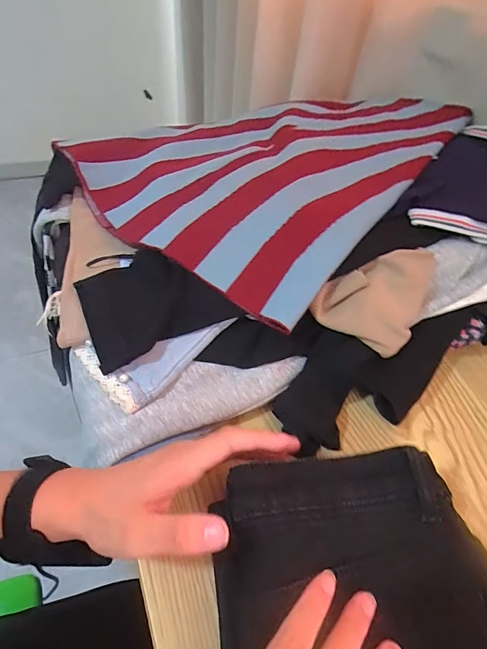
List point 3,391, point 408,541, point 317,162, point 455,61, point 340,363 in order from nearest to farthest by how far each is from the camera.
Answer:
point 408,541 → point 340,363 → point 317,162 → point 455,61 → point 3,391

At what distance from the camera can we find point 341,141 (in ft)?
1.754

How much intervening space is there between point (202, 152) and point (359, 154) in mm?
225

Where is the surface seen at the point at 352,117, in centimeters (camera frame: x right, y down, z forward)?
(17.2, -32.8, 59.7)

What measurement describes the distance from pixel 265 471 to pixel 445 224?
13.85 inches

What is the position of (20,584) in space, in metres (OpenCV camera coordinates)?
(-0.305, 0.357, 0.516)

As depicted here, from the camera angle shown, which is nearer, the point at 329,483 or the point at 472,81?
the point at 329,483

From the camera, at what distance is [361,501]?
0.857ft

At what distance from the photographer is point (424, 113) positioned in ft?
1.906

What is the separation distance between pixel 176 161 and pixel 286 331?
31.6cm

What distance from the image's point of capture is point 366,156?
51.3cm

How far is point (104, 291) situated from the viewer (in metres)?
0.382

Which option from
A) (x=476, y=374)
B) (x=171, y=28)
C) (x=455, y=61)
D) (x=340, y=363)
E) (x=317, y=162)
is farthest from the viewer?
(x=171, y=28)

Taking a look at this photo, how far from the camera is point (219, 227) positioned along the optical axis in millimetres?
410

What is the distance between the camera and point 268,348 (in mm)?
374

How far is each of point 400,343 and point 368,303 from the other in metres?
0.049

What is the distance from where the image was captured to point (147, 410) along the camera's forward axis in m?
0.333

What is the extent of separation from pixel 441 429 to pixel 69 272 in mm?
430

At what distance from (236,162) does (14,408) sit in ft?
3.587

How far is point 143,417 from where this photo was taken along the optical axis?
328 millimetres

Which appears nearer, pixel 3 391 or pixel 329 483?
pixel 329 483

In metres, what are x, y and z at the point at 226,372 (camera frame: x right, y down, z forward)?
(-0.017, 0.047, 0.365)

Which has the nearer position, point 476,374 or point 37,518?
point 37,518
